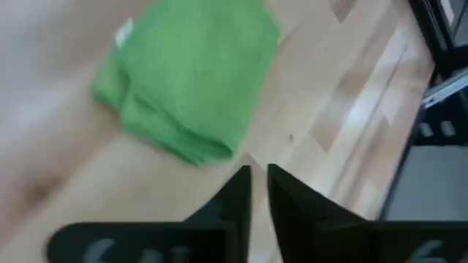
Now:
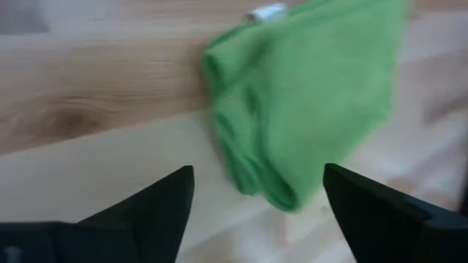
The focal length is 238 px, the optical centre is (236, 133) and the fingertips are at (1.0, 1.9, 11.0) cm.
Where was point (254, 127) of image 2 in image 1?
[163, 115]
